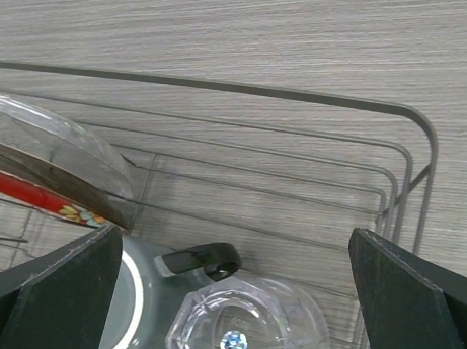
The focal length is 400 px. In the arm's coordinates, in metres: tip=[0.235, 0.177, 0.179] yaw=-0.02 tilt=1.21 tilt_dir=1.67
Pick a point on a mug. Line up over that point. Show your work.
Mug: pixel (156, 276)
Where the gripper would land: (304, 279)
Offset right in the image ≈ -0.065 m
Offset up in the image ≈ -0.006 m
Image right, in the arm's axes = (cos(yaw), sin(yaw)) = (cos(-0.02), sin(-0.02)) = (1.000, -0.020)
Image up, in the arm's axes = (-sin(yaw), cos(yaw)) = (0.020, 1.000)
Move = offset right × image right + offset up × image up = -0.065 × (1.000, -0.020) + (-0.006) × (0.020, 1.000) = (-0.065, -0.005) m
New position = tip + move = (0.235, 0.177) + (-0.065, -0.005) = (0.170, 0.172) m
Length of the move = √((-0.065)² + (-0.005)²) = 0.065 m
Already lined up (within 0.02 m)? 0.065 ≥ 0.02, so no
